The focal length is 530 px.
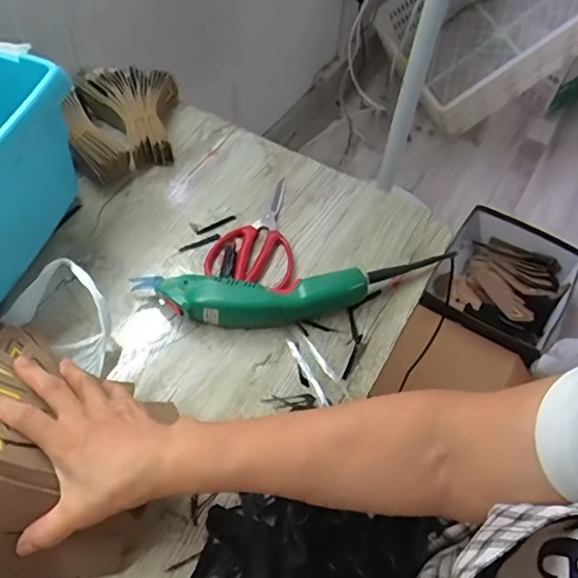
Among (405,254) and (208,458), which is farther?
(405,254)

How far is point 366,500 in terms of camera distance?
1.229ft

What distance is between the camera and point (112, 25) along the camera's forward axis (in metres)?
1.171

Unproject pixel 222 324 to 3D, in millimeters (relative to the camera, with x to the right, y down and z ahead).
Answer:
(-70, 38, 565)

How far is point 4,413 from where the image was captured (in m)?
0.414

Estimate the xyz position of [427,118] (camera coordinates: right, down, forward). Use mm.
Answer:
(413, -509, 1592)

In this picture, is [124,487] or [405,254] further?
[405,254]

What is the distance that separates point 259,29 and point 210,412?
1.168 metres

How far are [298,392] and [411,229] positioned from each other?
0.267 m

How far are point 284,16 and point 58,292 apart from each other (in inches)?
42.20

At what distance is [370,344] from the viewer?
22.61 inches

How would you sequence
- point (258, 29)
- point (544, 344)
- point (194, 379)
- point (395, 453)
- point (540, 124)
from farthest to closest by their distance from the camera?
point (540, 124) → point (258, 29) → point (544, 344) → point (194, 379) → point (395, 453)

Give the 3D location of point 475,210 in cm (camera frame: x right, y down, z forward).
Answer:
(46.1, -19.3, 131.9)

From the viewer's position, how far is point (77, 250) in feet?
2.040

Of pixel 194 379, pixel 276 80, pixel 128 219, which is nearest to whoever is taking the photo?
pixel 194 379

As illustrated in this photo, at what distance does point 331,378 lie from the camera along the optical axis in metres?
0.536

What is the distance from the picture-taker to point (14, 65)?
556mm

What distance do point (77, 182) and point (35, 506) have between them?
0.398 metres

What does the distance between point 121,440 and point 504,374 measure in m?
0.913

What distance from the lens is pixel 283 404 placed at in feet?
1.672

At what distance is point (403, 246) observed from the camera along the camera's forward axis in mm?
671

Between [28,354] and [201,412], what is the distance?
167mm

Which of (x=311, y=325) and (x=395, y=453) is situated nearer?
(x=395, y=453)
